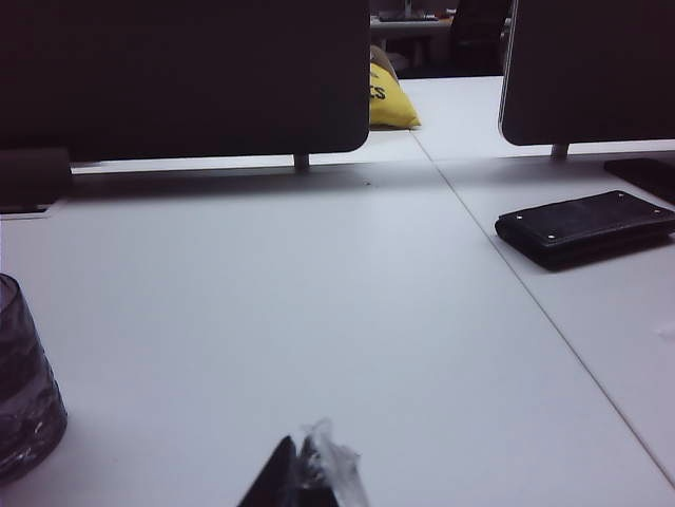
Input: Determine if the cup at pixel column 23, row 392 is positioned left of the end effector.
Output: yes
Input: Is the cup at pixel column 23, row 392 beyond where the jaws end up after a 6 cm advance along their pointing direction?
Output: yes
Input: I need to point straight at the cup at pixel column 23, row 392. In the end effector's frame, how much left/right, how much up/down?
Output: left 16.4 cm / down 11.6 cm
